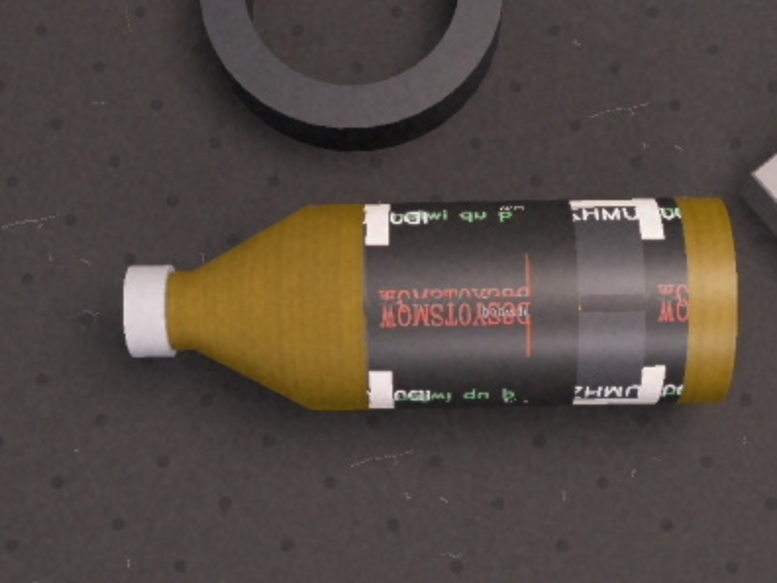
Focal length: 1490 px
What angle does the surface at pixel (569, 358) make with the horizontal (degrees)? 45°.
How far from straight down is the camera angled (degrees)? 15°.
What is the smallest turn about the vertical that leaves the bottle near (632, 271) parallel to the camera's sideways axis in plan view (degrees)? 1°.
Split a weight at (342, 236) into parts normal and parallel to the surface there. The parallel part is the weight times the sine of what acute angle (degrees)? 28°.
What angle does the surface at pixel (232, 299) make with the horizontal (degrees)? 29°.
